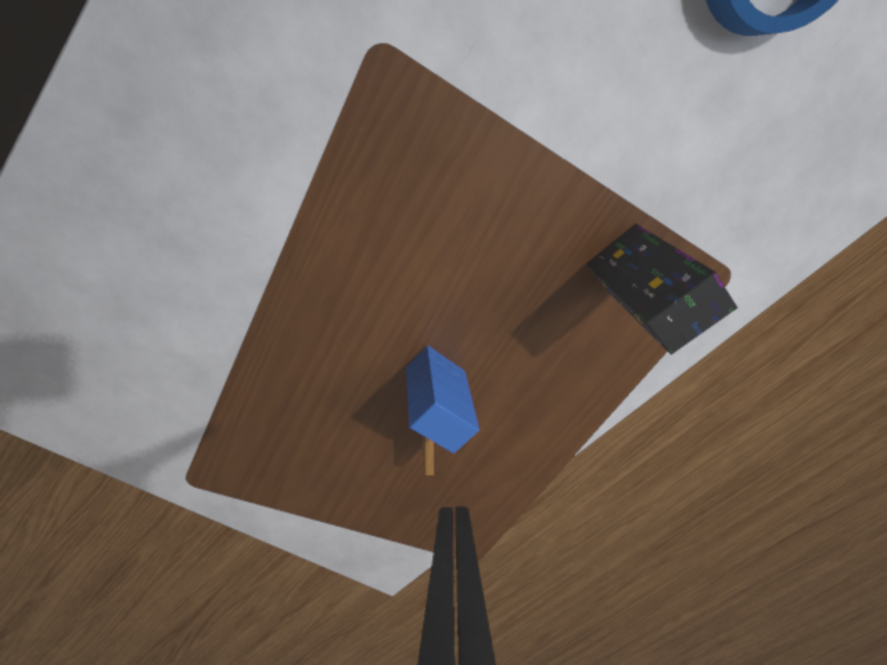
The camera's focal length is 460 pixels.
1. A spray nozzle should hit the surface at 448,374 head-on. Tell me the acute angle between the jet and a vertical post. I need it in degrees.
90°
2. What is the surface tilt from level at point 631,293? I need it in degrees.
90°
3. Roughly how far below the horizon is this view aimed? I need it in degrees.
60°
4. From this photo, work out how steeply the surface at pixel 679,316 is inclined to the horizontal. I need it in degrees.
0°
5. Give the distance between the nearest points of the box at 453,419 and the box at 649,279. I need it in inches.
6 inches
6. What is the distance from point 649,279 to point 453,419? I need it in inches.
7 inches
